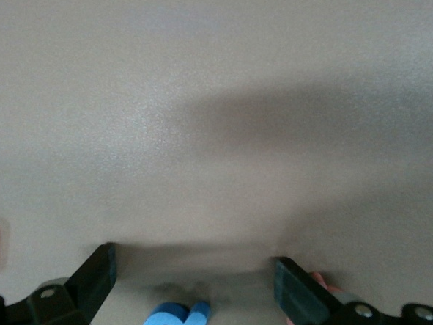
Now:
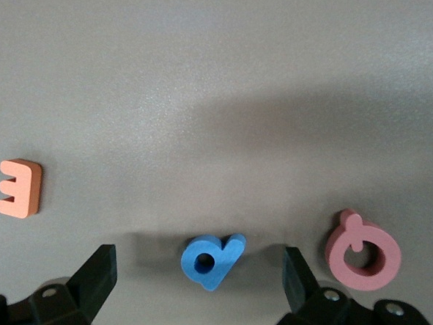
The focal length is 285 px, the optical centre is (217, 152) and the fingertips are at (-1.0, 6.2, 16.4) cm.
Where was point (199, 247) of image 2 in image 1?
[160, 319]
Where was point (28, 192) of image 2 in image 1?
out of view
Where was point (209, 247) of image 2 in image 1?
[170, 320]
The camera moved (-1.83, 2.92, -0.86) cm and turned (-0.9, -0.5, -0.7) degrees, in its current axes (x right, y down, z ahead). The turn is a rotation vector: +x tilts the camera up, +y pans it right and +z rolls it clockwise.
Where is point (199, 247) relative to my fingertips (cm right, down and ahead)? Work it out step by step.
Match in image 1: (160, 319)
Lens distortion: small
Without the rotation = (160, 319) rotated by (0.9, 0.5, 0.7) degrees = (161, 312)
Shift in y = 312 - 247 = 65 px
Pixels from centre = 312 - 152 = 160 px
Depth = (focal length * move down - pixels from centre * move ahead) / shift = (285 * 2.92 - 160 * (-0.86)) / 65 = (832.2 - (-137.6)) / 65 = 969.8 / 65 = 14.9 cm
Right of the camera = (x - centre x) * depth / focal length = (199 - 217) * 14.9 / 285 = -0.9 cm
Down from the camera = (y - centre y) * depth / focal length = (247 - 152) * 14.9 / 285 = 5.0 cm
Offset = (right, down, depth) - fingertips = (-0.9, 5.0, 14.9) - (-1.0, 6.2, 16.4) = (0.1, -1.2, -1.5) cm
Between the fingers? maybe
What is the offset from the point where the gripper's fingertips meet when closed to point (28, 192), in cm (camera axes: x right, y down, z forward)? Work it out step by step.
Match in image 1: out of view, so can't triangulate
Estimated depth ≈ 15.7 cm
Right of the camera ≈ -10.6 cm
Down from the camera ≈ 2.2 cm
Offset = (right, down, depth) - fingertips = (-10.6, 2.2, 15.7) - (-1.0, 6.2, 16.4) = (-9.6, -4.0, -0.7) cm
Between the fingers? no
